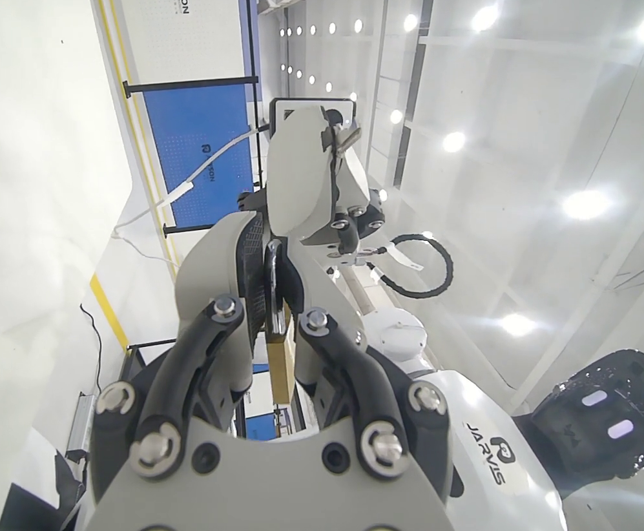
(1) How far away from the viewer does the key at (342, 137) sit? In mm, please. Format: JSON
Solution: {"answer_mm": 115}
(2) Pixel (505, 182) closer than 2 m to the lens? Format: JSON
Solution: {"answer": false}
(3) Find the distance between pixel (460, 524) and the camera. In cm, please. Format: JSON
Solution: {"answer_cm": 36.0}
